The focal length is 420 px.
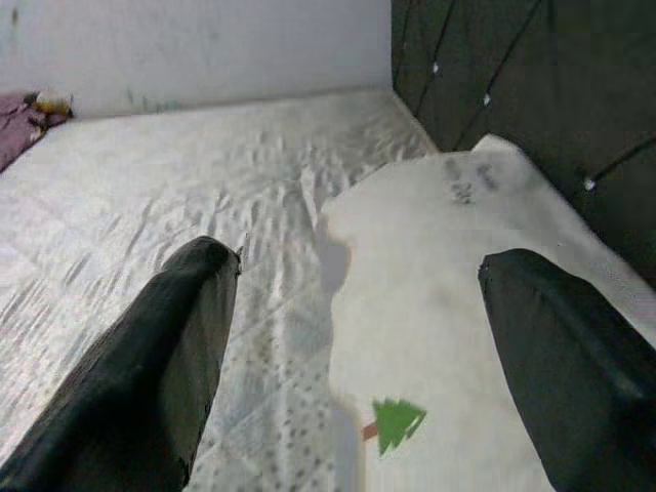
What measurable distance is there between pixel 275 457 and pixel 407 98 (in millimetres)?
996

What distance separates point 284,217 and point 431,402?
547mm

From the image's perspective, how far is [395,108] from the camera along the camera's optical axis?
3.958 feet

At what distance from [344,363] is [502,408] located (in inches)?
6.05

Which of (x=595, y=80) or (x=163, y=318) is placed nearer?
(x=163, y=318)

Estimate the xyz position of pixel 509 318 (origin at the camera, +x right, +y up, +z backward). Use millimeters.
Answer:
(40, -16, -91)

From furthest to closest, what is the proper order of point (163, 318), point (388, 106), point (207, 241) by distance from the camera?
point (388, 106), point (207, 241), point (163, 318)

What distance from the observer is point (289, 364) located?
1.770 feet

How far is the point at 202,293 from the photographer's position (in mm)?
76

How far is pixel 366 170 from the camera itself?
3.060 ft

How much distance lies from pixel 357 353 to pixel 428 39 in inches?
31.50

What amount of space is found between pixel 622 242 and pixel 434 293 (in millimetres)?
218

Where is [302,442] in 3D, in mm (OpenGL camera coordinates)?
(-26, -216, -454)

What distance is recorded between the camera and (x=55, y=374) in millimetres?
548

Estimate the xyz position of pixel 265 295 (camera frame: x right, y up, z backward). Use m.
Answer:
(-0.093, -0.082, -0.646)

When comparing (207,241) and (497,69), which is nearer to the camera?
(207,241)

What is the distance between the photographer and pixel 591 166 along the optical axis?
462mm

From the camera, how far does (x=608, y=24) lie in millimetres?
416

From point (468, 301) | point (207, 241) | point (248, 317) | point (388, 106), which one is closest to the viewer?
point (207, 241)

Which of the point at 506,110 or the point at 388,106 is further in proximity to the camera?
the point at 388,106

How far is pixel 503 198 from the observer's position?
0.483 m

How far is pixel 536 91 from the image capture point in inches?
21.65

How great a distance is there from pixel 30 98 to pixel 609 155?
1532mm
